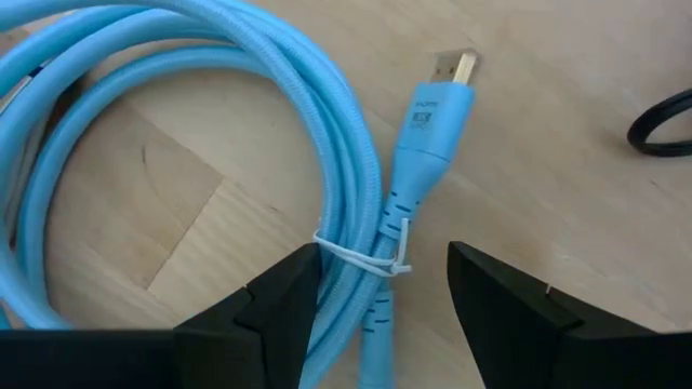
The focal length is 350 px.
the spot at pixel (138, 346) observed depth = 3.4 cm
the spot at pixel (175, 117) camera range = 11.4 cm
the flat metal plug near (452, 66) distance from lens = 10.5 cm
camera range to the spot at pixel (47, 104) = 10.4 cm
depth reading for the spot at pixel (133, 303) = 11.7 cm
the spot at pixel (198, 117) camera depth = 11.4 cm
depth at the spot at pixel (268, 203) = 11.6 cm
